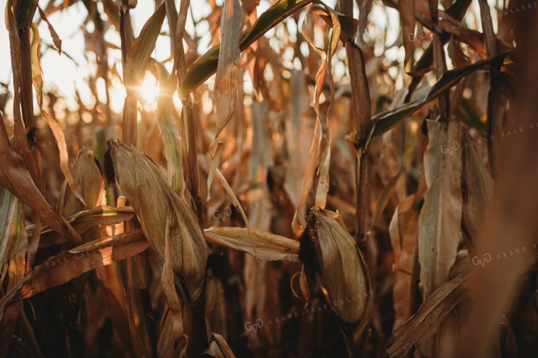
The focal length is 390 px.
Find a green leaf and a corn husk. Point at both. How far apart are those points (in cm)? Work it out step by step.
Green leaf: pixel (435, 90), depth: about 61.9 cm
Corn husk: pixel (155, 213), depth: about 56.7 cm
Difference across the image: about 47.1 cm
Depth difference = 61.9 - 56.7 = 5.2 cm
Distance = sqrt(difference across the image^2 + depth difference^2) = sqrt(47.1^2 + 5.2^2) = 47.4 cm
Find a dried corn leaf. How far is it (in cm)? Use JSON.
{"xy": [439, 206], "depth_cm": 66.2}
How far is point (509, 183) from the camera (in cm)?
29.5
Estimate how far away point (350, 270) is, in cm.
59.5
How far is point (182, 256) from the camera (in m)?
0.554
